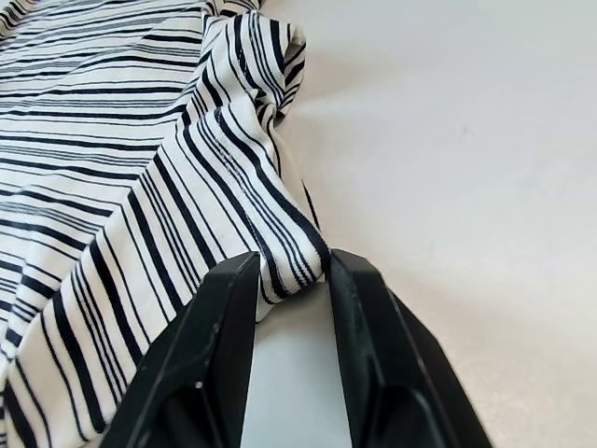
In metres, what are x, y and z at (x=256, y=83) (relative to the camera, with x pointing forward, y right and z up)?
(0.142, -0.020, 0.079)

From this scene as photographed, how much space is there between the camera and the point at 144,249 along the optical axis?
0.13 meters

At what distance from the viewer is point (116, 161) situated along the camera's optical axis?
0.530 ft

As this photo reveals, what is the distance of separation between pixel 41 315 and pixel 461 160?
19.2cm

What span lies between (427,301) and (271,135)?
96 millimetres

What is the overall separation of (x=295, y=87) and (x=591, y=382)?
6.37 inches

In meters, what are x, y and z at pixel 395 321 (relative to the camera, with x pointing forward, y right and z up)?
(0.062, 0.021, -0.018)

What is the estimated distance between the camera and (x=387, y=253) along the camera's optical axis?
10.8 centimetres

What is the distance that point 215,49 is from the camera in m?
0.15

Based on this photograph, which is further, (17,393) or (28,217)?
(28,217)

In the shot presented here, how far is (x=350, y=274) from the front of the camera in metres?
0.07

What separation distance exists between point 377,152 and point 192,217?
8.8 cm

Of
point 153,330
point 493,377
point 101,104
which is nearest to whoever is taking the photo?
point 493,377

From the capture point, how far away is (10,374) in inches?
4.47

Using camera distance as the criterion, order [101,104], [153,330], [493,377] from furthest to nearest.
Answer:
[101,104], [153,330], [493,377]

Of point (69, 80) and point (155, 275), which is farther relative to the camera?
point (69, 80)

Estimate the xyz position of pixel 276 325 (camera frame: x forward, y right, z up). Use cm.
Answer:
(10.9, -0.8, -3.3)

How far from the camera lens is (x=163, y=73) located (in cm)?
17.7

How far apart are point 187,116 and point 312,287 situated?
119mm

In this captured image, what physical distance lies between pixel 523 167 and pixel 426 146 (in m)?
0.04

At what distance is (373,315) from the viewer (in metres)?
0.06

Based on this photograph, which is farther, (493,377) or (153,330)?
(153,330)

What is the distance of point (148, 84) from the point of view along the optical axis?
0.18 metres
